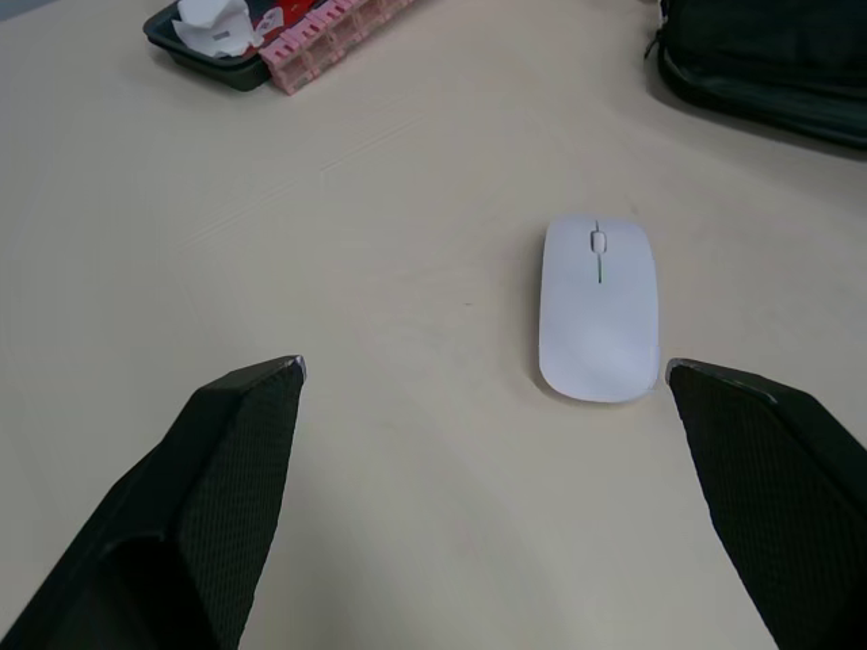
Prompt: I need the width of the mouse.
Response: Probably around 56 millimetres.

Prompt: How far back from the lens is the mouse?
Response: About 264 millimetres.

